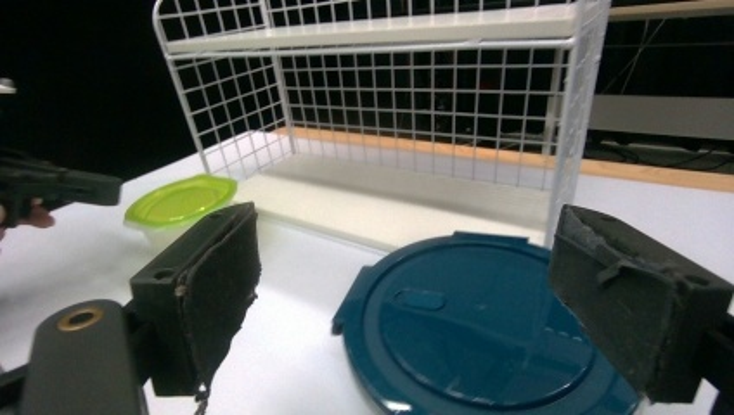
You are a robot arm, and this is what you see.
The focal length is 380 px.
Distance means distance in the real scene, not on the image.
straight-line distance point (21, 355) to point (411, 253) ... 32.3 cm.
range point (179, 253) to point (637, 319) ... 8.6 cm.
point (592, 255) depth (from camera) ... 7.9 cm.
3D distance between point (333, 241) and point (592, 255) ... 32.7 cm.
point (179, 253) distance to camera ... 7.1 cm.
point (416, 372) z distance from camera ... 17.0 cm.
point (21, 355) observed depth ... 30.1 cm.
